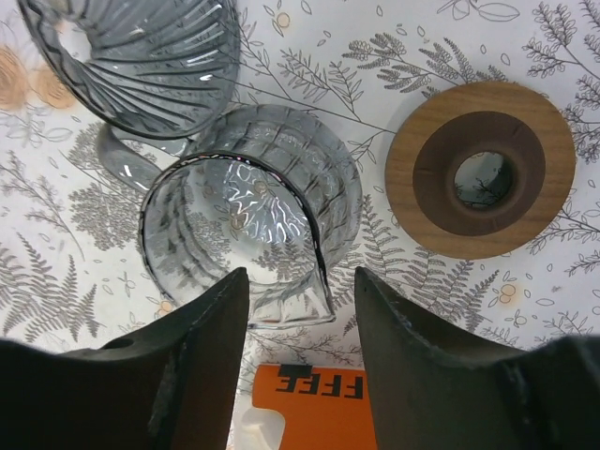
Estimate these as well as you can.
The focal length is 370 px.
What's the camera depth reading for the round wooden collar at [504, 119], in centimeters? A rough figure will do. Answer in a sentence.

The range from the camera to the round wooden collar at [504, 119] is 19 centimeters.

Width of the round wooden collar at [504, 119] please. Use centimeters. A rough figure will do. Answer in a sentence.

The width of the round wooden collar at [504, 119] is 10 centimeters.

